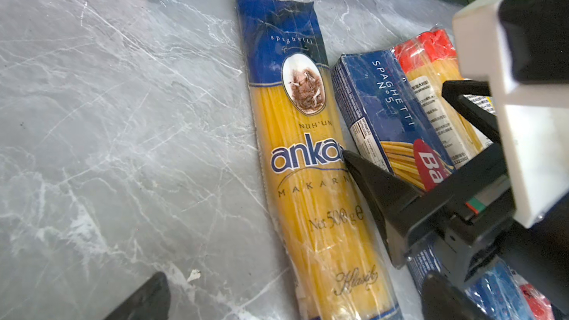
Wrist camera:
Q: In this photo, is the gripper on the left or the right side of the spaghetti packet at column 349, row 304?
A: Left.
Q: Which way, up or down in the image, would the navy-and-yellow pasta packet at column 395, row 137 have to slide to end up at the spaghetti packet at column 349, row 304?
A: Down.
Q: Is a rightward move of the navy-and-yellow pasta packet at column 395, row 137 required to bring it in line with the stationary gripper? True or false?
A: False.
